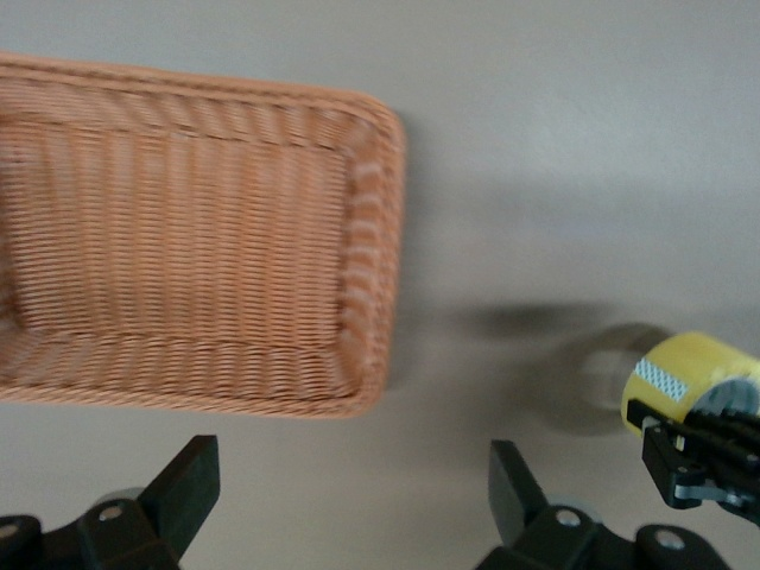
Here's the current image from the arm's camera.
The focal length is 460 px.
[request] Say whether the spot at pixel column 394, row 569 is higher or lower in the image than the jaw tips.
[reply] In the image, the spot at pixel column 394, row 569 appears lower than the jaw tips.
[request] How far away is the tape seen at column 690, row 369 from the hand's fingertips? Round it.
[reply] That's about 12 in.
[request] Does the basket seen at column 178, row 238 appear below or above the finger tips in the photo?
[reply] In the photo, the basket seen at column 178, row 238 is above the finger tips.
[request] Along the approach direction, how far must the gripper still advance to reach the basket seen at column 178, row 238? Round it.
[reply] Approx. 9 in.
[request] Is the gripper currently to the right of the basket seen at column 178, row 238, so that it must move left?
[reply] yes
